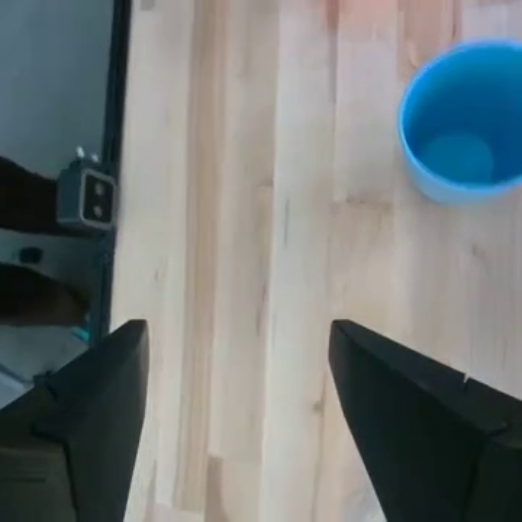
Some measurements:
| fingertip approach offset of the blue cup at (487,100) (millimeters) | 207 |
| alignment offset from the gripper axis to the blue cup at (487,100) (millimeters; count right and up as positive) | +161, +47 |
